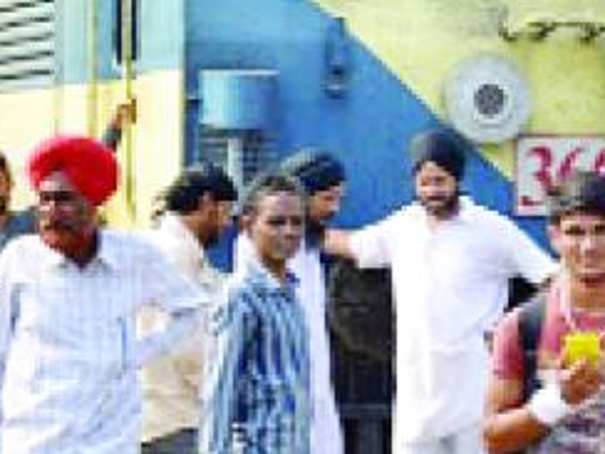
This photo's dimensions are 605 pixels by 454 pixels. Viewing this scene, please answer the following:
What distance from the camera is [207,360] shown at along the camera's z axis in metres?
8.78

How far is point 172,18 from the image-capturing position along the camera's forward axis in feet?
34.8

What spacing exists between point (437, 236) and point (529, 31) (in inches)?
47.4

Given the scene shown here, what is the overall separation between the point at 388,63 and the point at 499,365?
12.8 ft

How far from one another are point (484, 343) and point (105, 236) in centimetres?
189

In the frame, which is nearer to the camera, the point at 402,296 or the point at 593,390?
the point at 593,390

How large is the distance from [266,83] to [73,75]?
47.9 inches

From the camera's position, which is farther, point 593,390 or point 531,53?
point 531,53

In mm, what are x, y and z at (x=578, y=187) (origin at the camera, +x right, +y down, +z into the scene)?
(578, -84, 6844)

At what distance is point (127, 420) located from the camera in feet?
27.8

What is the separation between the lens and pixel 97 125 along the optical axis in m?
11.2

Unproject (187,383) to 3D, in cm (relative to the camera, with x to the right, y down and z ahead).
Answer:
(-34, 46, 958)

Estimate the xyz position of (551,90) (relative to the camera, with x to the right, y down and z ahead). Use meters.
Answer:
(0.84, -0.46, 10.97)

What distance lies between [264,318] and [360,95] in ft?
7.74

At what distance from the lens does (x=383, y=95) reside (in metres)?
10.8

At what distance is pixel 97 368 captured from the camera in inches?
330

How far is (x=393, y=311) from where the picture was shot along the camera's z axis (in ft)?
35.6

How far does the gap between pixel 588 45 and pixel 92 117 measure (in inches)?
68.3

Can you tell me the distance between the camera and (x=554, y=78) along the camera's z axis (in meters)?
11.0

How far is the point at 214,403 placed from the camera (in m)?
8.51
